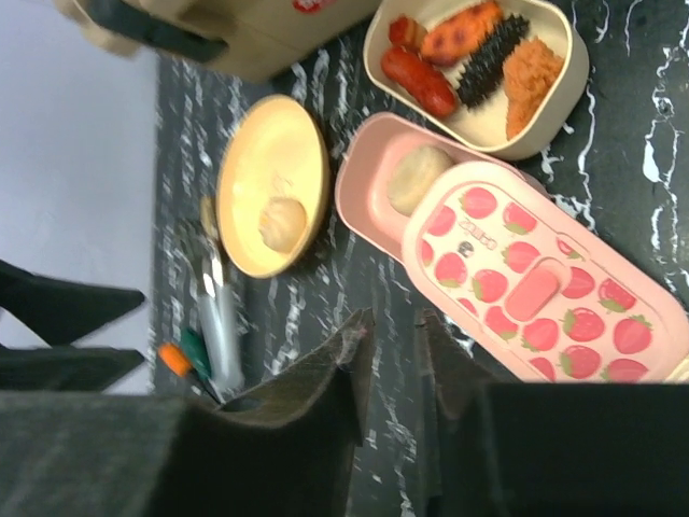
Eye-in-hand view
**Question:** Within the frame, could more equal-width items be lined up side by side to the left of the pink lid than to its right?
**Answer:** Yes.

**Question:** Would it be wrong to say the pink lid is in the left half of the picture?
**Answer:** Yes.

